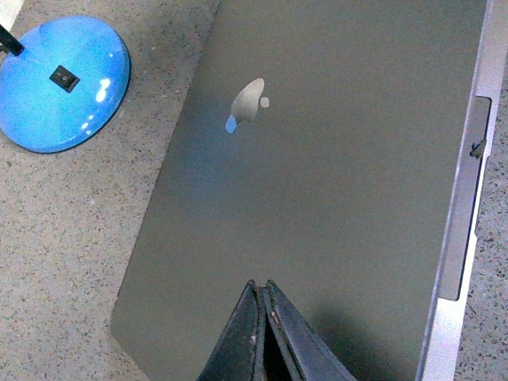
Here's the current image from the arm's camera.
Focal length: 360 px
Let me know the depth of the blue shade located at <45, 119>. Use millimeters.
303 mm
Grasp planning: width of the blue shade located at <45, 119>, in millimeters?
136 mm
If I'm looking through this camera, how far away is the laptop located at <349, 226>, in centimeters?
12.0 cm
